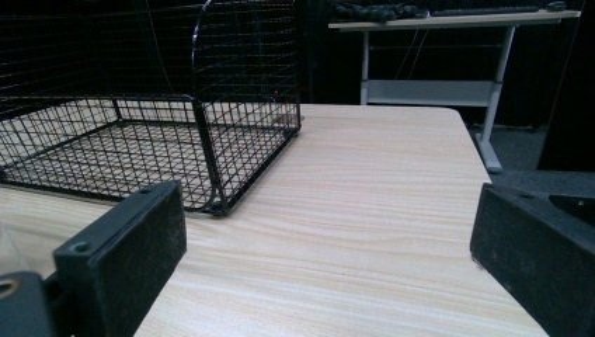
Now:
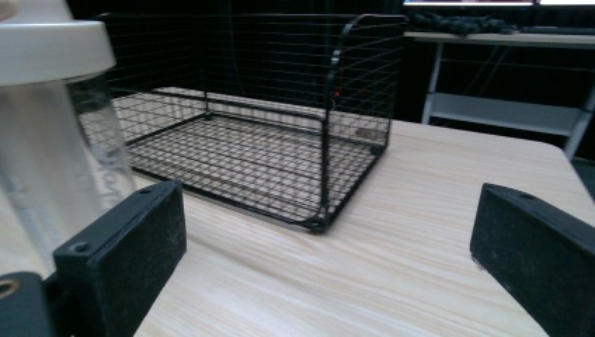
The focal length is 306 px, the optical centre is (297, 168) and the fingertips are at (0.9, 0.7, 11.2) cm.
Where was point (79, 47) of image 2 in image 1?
out of view
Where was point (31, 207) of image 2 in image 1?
out of view
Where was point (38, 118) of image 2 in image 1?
out of view
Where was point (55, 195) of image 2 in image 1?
out of view
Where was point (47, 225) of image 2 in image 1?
out of view
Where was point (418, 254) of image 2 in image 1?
[318, 220]
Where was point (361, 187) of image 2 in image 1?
[269, 168]
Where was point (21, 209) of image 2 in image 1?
out of view
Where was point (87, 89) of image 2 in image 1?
out of view
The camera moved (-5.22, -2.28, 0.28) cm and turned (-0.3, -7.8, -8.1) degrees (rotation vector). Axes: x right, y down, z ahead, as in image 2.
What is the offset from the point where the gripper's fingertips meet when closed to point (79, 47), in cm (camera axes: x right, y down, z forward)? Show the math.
Match in image 1: out of view, so can't triangulate
Depth by eye ≈ 12.7 cm
Right of the camera = (x - centre x) · depth / focal length = (79 - 297) · 12.7 / 306 = -9.0 cm
Down from the camera = (y - centre y) · depth / focal length = (47 - 168) · 12.7 / 306 = -5.0 cm
Offset = (right, down, depth) - fingertips = (-9.0, -5.0, 12.7) - (0.9, 0.7, 11.2) = (-9.9, -5.7, 1.5) cm
Between the fingers? no
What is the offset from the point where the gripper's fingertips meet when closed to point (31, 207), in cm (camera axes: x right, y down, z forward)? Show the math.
Match in image 1: out of view, so can't triangulate
Depth by eye ≈ 13.6 cm
Right of the camera = (x - centre x) · depth / focal length = (31 - 297) · 13.6 / 306 = -11.8 cm
Down from the camera = (y - centre y) · depth / focal length = (207 - 168) · 13.6 / 306 = 1.7 cm
Offset = (right, down, depth) - fingertips = (-11.8, 1.7, 13.6) - (0.9, 0.7, 11.2) = (-12.7, 1.0, 2.4) cm
Between the fingers? no
